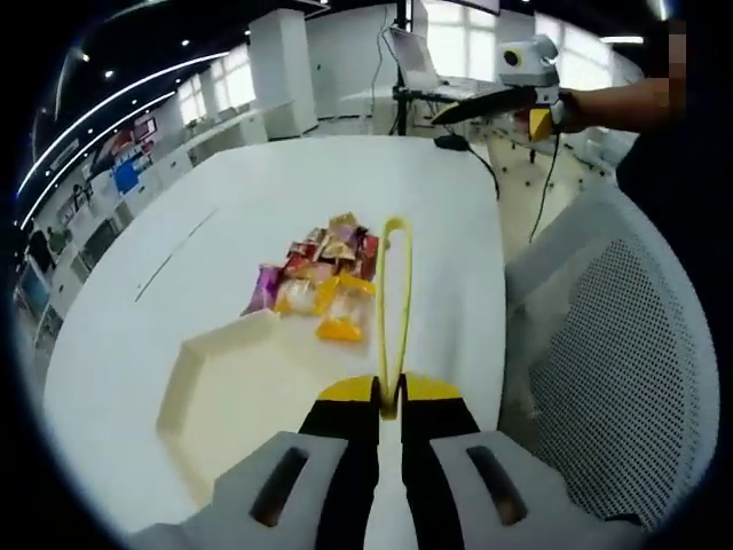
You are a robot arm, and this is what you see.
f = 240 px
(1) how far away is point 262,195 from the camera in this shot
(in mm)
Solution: Around 464 mm.
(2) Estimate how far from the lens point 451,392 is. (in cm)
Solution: Approximately 8.7 cm.
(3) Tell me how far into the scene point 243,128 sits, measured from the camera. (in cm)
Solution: Approximately 219.8 cm.
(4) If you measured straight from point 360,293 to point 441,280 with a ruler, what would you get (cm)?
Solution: I get 9.8 cm.
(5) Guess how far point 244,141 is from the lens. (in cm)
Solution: Depth: 230.4 cm.
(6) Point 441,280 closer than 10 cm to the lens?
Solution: no
